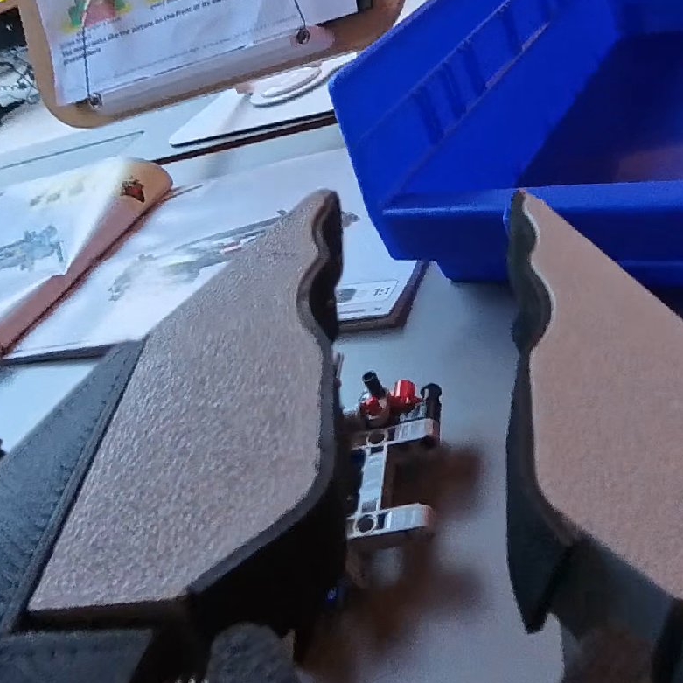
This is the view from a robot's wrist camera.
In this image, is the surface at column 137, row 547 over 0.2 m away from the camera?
Nope.

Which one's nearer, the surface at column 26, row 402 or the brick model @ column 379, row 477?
The brick model @ column 379, row 477.

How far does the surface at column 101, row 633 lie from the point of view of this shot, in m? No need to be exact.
0.07 m.

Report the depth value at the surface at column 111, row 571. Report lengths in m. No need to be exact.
0.07 m.

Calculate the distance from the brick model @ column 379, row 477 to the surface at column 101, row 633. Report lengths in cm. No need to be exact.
15 cm.

